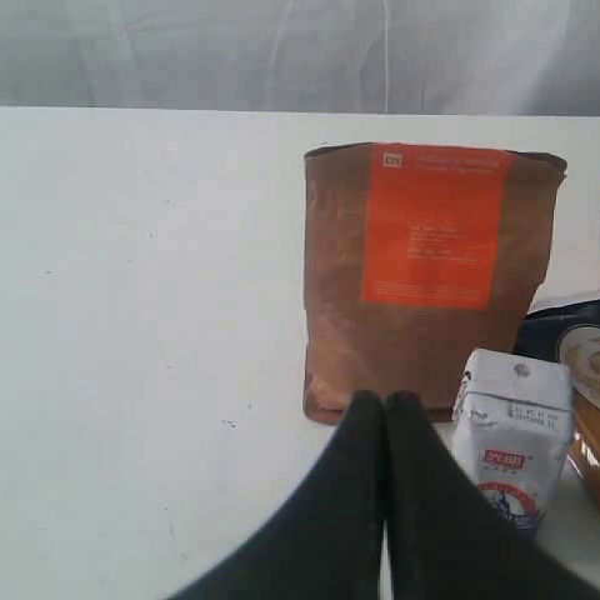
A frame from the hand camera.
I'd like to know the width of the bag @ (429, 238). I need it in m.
Roughly 0.118 m.
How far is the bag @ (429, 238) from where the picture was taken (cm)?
Roughly 30.2 cm.
